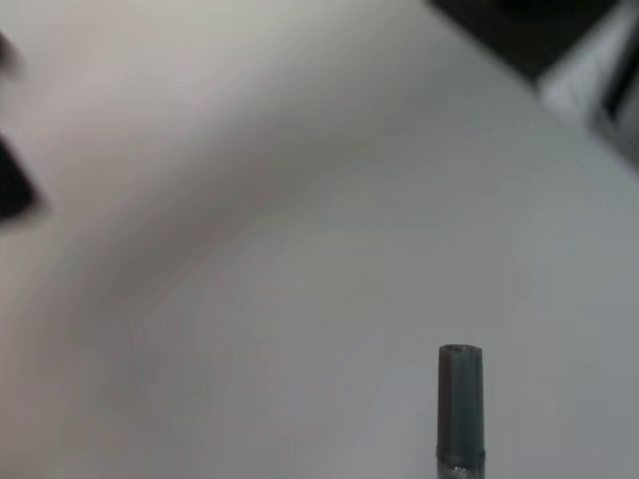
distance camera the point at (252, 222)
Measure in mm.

332 mm.

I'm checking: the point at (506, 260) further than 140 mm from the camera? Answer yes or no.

Yes

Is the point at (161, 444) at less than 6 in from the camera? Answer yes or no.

No

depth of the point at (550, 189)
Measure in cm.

31.5 cm.

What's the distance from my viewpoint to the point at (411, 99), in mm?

About 349 mm.

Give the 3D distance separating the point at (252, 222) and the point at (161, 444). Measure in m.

Just about 0.121 m.

